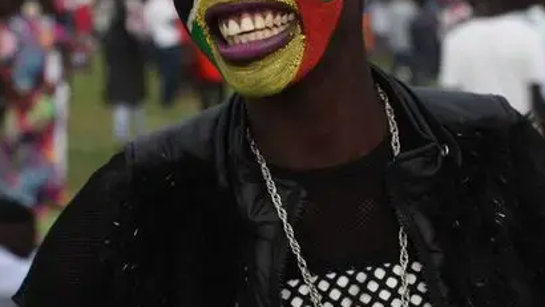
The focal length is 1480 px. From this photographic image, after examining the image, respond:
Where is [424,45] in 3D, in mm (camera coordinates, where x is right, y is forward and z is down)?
(2319, 22518, -1642)

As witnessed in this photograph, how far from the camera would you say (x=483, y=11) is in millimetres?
8253

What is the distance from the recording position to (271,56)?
193 cm

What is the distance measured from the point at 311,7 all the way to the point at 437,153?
0.27 m

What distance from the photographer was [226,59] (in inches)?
76.4

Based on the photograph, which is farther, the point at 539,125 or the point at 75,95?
the point at 75,95

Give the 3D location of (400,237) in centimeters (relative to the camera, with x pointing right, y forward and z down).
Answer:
(17, 197, 11)

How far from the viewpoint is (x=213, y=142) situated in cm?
200

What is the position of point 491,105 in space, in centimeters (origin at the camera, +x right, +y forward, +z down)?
(32, 212, -7)

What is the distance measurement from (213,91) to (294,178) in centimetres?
1397

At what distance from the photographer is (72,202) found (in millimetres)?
1969

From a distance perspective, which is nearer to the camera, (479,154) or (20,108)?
(479,154)

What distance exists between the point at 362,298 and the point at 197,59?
14.1 m

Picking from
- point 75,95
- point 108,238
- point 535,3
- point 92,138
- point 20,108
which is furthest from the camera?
point 75,95

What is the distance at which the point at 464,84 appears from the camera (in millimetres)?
7986

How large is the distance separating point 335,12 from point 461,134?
253 mm

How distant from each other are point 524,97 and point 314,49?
640 centimetres

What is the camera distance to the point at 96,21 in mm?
32278

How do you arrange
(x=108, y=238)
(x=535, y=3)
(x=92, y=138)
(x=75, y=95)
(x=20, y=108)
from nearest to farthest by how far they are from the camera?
1. (x=108, y=238)
2. (x=20, y=108)
3. (x=535, y=3)
4. (x=92, y=138)
5. (x=75, y=95)

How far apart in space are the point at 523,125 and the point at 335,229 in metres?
0.34

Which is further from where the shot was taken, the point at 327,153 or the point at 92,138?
the point at 92,138

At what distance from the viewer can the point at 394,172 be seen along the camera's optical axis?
1.99 m

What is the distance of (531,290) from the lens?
6.56 feet
